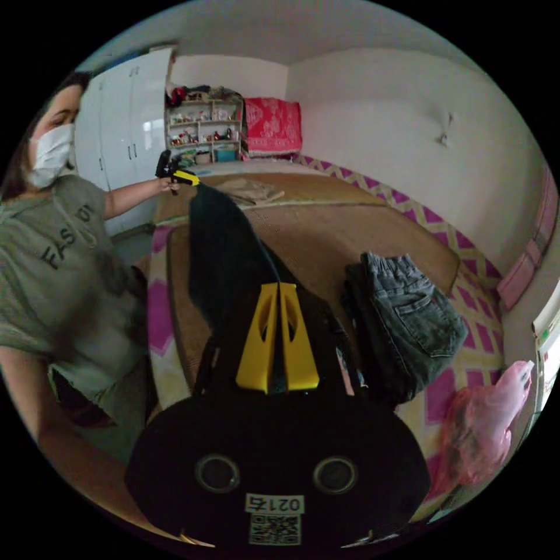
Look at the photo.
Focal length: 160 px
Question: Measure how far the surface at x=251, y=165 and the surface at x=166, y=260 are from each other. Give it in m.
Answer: It's about 2.020 meters.

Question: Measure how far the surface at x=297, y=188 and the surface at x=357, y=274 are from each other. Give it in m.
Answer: It's about 1.123 meters.

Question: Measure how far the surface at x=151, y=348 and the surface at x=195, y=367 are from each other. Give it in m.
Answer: It's about 0.141 meters.

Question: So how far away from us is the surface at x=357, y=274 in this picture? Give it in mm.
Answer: Its depth is about 427 millimeters.

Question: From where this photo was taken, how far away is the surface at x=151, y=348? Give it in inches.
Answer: About 13.0 inches.

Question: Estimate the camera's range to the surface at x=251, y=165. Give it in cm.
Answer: It's roughly 188.1 centimeters from the lens.

